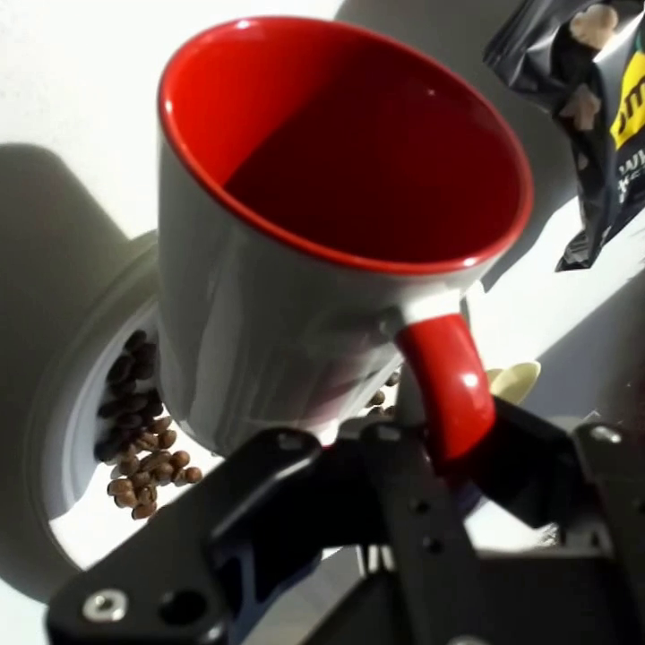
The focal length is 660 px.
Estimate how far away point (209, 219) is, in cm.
12.1
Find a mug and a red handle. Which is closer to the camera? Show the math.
Mug: at (346, 176), depth ≈ 18.0 cm
Red handle: at (434, 341), depth ≈ 12.9 cm
Comparison: 12.9 < 18.0
Closer: red handle
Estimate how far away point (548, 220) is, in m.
0.36
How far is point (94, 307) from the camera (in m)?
0.24
